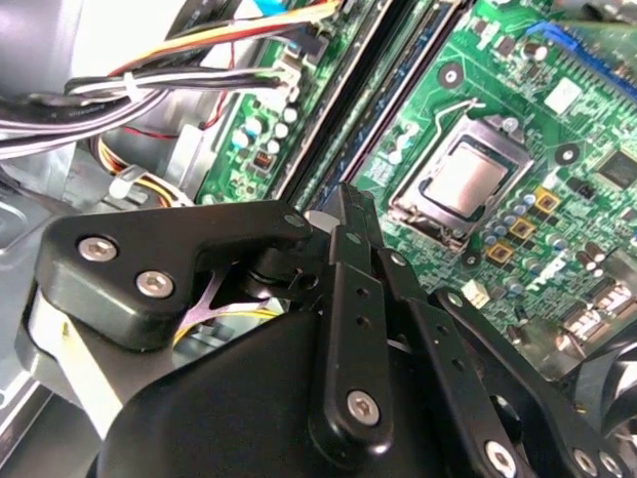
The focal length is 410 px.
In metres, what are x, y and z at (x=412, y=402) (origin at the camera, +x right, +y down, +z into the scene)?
(0.019, 0.033, 0.081)

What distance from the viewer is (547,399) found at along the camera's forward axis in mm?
95

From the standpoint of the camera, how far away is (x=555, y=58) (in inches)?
7.21

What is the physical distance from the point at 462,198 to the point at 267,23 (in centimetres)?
13.1

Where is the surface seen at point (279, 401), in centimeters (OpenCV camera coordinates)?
(-0.7, 2.7, 6.8)

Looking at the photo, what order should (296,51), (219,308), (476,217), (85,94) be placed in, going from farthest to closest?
(476,217) > (296,51) > (85,94) > (219,308)

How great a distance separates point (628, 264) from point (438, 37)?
169 millimetres

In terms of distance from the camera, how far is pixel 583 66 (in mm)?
184

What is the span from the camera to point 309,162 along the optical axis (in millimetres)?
208

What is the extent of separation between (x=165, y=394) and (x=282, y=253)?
0.055 m

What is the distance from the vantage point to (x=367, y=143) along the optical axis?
20.0 cm

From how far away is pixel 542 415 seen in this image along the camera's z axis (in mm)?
91

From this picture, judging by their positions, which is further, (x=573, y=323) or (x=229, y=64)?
(x=573, y=323)

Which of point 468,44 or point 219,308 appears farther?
point 468,44

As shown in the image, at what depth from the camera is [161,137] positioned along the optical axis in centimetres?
22.0

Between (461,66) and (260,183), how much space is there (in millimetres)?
115

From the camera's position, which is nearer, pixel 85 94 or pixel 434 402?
pixel 434 402

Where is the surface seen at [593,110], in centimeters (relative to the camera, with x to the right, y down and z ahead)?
(13.3, -6.2, 19.4)

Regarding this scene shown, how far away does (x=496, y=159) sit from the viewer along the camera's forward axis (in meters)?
0.204

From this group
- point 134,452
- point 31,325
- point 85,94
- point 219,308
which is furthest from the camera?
point 85,94

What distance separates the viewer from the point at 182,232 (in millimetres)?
90

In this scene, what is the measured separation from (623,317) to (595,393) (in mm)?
67

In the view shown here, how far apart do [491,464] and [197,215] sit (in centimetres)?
7.8
